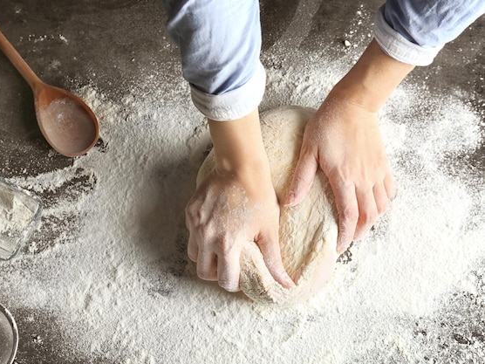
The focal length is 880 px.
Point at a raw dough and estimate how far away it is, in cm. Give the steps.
Location: (295, 223)
Edge pixels: (286, 107), (295, 303)
Size in pixels = sqrt((295 - 286)**2 + (303 - 107)**2) = 196 px
Actual size ~ 19.2 cm
Distance from the camera = focal length * actual size / size in pixels = 880 * 19.2 / 196 = 86.2 cm
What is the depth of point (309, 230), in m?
0.856
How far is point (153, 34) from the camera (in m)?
1.012
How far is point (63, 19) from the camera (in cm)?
102.0
